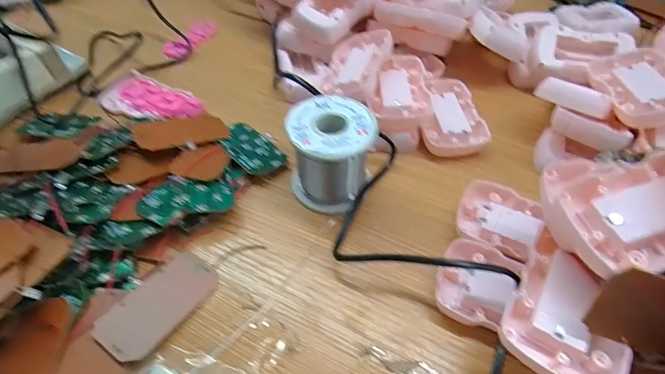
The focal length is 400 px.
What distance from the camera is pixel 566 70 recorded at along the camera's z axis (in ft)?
1.191

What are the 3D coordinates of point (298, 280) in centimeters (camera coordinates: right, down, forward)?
(-2.3, 6.3, 27.4)

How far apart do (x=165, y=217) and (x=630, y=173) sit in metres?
0.288

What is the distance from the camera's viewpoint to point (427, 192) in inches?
12.63

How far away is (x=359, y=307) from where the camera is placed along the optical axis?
0.858ft

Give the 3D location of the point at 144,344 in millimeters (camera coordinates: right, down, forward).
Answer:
(-112, 94, 238)

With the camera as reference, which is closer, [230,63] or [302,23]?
[302,23]

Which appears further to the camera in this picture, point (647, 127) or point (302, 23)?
point (302, 23)

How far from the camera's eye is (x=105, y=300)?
0.251 meters

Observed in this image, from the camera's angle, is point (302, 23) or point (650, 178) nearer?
point (650, 178)

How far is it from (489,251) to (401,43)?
244 mm

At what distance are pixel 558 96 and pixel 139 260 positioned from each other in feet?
1.120

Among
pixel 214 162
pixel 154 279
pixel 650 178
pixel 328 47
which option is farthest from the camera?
pixel 328 47

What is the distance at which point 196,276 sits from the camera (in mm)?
270

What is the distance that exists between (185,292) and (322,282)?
90 millimetres

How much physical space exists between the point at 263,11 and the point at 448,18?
220 mm

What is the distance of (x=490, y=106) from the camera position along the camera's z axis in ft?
1.283

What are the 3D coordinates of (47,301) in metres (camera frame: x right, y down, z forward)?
(-0.173, 0.070, 0.244)

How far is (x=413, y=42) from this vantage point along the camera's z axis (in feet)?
1.333

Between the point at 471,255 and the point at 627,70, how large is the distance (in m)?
0.221

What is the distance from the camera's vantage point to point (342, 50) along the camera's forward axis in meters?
0.386

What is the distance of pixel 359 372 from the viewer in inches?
9.24

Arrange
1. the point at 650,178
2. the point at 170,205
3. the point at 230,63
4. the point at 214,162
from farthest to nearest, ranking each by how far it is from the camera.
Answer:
the point at 230,63, the point at 214,162, the point at 170,205, the point at 650,178
